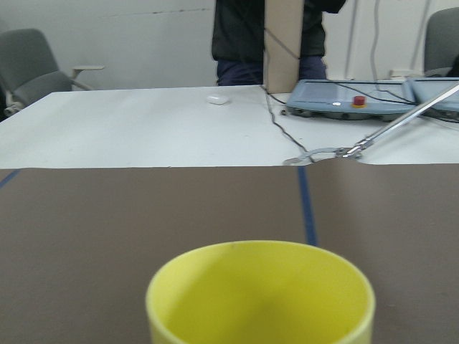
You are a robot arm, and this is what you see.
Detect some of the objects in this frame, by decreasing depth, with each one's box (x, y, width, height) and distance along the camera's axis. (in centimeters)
1. white computer mouse: [207, 94, 23, 11], 85.9 cm
2. yellow cup: [146, 241, 229, 103], 14.2 cm

